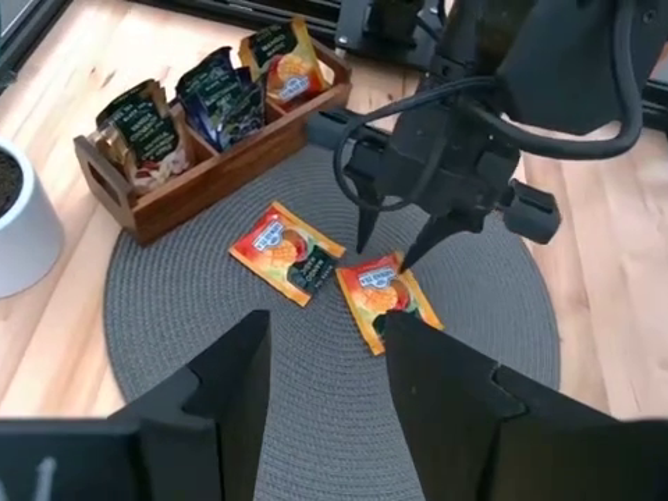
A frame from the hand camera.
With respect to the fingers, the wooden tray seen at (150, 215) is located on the left.
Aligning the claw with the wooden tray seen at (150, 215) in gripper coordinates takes 11.4 centimetres left and 3.1 centimetres down.
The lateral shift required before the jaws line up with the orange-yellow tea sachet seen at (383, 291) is 6.6 centimetres right.
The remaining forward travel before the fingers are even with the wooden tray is 22.8 centimetres.
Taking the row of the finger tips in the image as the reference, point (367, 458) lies below it.
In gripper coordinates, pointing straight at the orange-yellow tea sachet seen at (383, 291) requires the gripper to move down.
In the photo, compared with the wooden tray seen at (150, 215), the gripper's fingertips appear lower.
